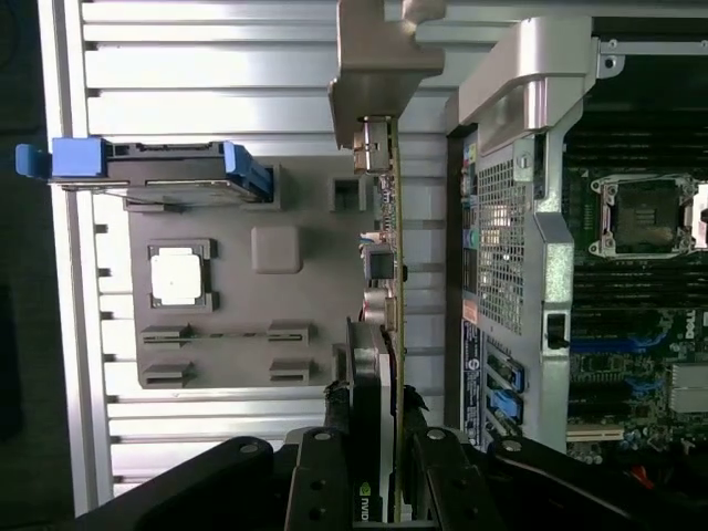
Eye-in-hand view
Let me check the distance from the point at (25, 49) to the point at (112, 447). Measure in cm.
Close to 135.7 cm.

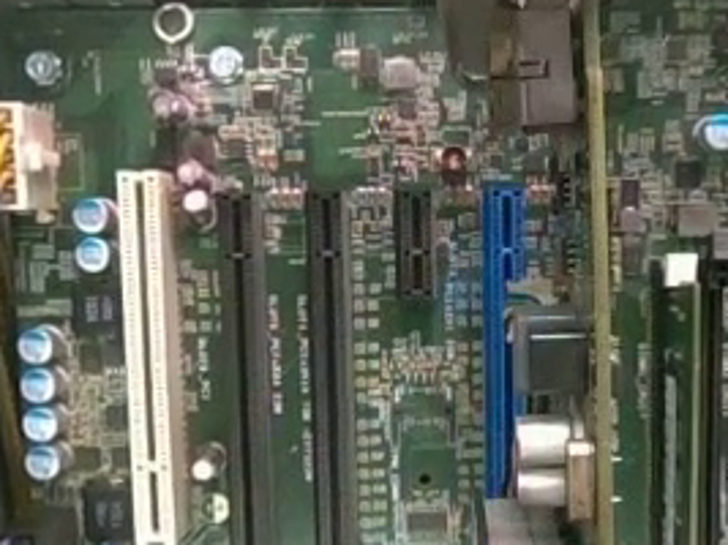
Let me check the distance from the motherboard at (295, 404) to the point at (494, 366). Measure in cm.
Close to 4.8 cm.

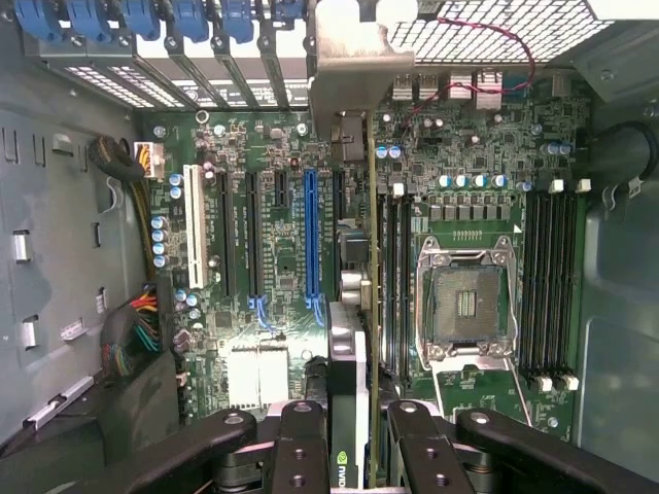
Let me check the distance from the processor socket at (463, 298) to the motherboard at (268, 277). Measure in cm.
Close to 14.7 cm.

